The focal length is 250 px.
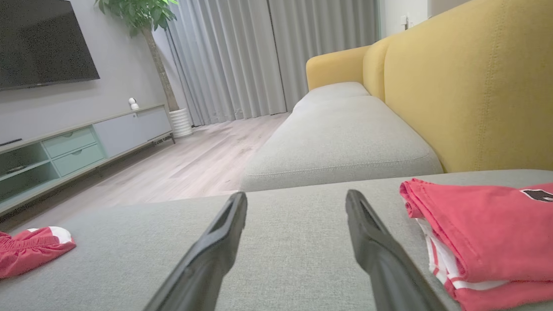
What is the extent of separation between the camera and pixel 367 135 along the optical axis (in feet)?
2.423

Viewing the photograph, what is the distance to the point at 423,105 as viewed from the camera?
0.759 meters

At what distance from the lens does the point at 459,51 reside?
1.731ft

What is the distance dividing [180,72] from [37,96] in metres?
2.155

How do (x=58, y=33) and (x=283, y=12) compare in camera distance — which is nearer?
(x=58, y=33)

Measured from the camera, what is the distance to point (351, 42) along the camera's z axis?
3457 mm

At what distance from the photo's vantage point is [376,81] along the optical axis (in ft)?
5.287

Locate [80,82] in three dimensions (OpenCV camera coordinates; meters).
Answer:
(-1.900, -0.699, 2.522)

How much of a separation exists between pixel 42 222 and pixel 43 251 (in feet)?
5.679

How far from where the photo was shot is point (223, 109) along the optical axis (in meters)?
4.161

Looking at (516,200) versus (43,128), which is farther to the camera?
(43,128)

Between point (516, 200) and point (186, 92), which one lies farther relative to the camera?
point (186, 92)

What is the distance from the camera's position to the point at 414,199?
26.5 cm

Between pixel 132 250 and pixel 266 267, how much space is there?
22.6cm

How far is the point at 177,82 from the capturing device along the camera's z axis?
13.199 feet

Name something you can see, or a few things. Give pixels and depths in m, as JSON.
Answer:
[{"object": "dark wall-mounted television", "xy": [24, 40], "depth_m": 2.026}, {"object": "leafy potted plant", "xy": [143, 0], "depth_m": 3.007}]

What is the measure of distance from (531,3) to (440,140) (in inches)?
12.73

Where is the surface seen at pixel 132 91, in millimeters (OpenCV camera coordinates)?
(-1735, -770, 3154)
